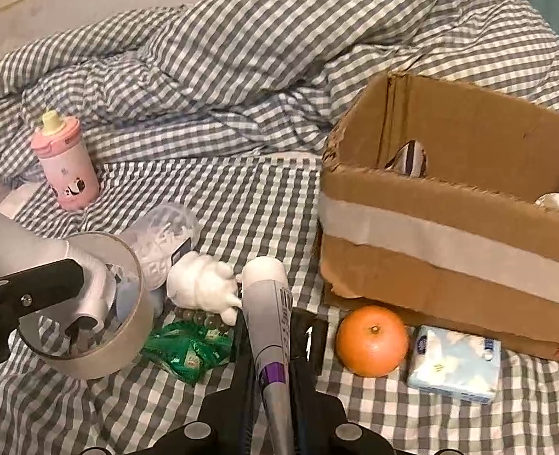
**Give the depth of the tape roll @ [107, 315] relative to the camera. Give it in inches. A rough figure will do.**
approximately 6 in

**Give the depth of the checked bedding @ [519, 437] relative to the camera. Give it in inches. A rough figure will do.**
approximately 7 in

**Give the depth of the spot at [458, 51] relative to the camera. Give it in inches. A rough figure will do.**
approximately 15 in

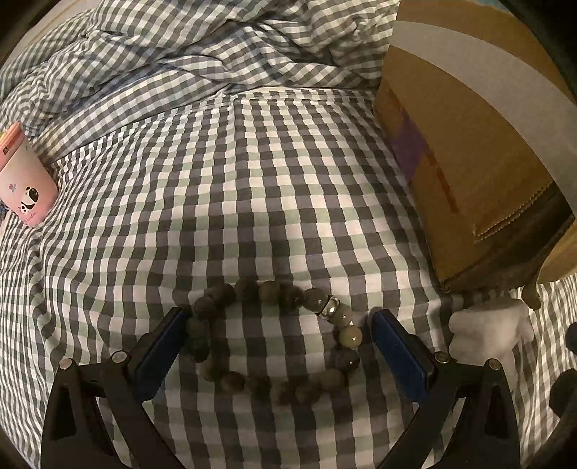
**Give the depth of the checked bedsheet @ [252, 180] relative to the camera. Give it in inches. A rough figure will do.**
approximately 6 in

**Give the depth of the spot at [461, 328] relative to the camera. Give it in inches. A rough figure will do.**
approximately 3 in

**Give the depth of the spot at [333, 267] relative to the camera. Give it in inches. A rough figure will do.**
approximately 5 in

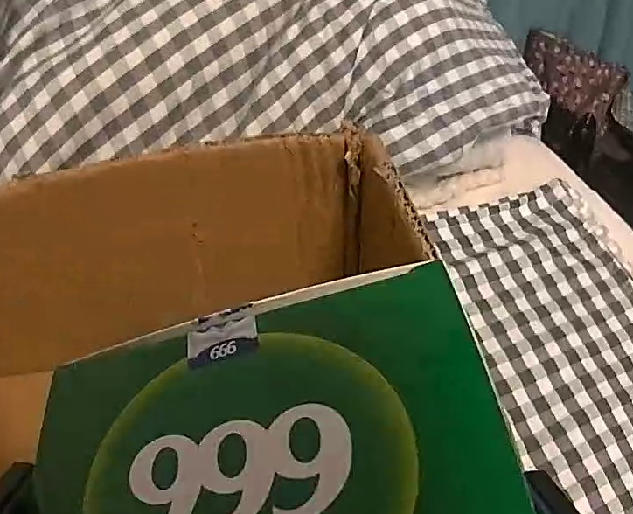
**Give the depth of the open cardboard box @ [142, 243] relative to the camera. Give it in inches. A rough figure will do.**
approximately 11 in

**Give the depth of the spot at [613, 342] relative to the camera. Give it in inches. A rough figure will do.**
approximately 13 in

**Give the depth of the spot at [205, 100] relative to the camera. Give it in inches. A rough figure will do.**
approximately 13 in

